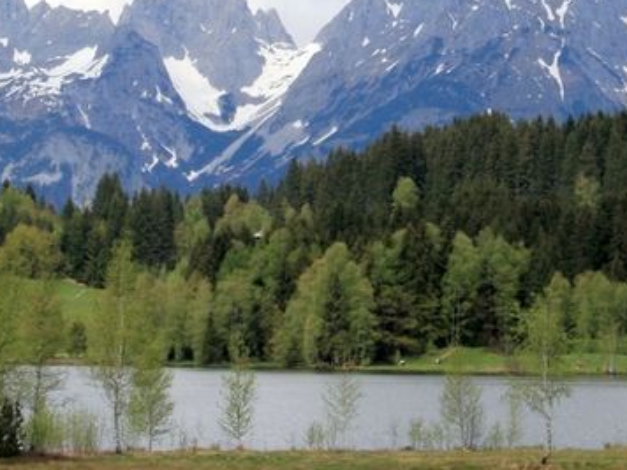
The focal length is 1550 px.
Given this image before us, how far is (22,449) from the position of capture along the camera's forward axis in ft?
205

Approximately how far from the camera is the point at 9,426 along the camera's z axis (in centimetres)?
6126

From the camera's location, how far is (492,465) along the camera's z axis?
62866 millimetres

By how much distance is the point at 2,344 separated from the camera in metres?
77.6

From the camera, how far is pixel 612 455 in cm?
6899

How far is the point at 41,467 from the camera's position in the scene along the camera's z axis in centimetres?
5798
